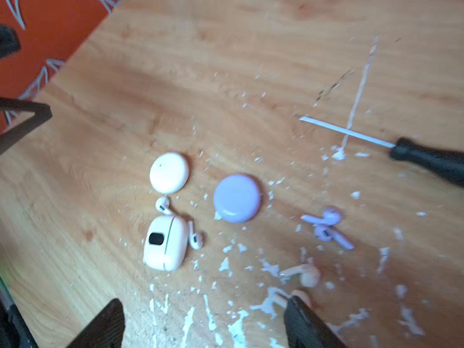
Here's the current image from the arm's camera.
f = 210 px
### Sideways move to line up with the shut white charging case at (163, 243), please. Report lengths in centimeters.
left by 4 cm

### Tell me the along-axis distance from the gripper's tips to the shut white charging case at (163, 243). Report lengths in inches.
approximately 4 in

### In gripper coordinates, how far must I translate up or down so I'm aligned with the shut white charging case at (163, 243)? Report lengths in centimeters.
down by 6 cm

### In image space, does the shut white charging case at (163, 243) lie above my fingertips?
yes

